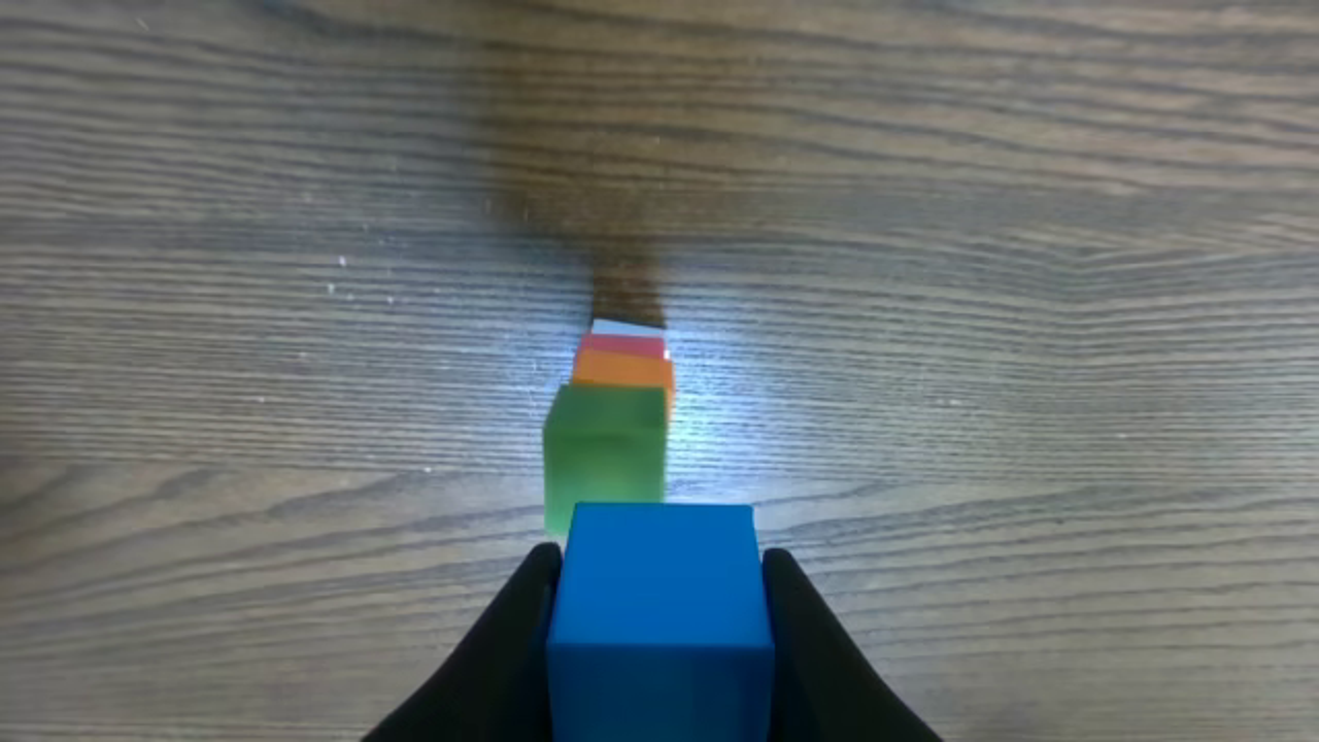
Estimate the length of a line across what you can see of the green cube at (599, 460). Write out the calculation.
Real size ≈ 2.6 cm
Edges: (545, 460), (664, 460)
Size in pixels = 664 − 545 = 119 px
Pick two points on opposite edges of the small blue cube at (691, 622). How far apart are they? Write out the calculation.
Real size ≈ 2.5 cm
Edges: (551, 622), (767, 622)
Size in pixels = 767 − 551 = 216 px
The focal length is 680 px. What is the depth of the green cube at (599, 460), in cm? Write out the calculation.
Distance from the camera = focal length × real size / size in pixels = 680 × 2.6 / 119 = 14.9 cm
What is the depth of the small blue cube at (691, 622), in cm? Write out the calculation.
Distance from the camera = focal length × real size / size in pixels = 680 × 2.5 / 216 = 7.9 cm
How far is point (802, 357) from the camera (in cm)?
24.2
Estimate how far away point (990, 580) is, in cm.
27.1
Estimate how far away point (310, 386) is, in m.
0.24
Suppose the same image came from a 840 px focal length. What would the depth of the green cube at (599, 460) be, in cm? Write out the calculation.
Distance from the camera = focal length × real size / size in pixels = 840 × 2.6 / 119 = 18.4 cm
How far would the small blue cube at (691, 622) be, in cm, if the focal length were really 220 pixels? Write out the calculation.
Distance from the camera = focal length × real size / size in pixels = 220 × 2.5 / 216 = 2.5 cm
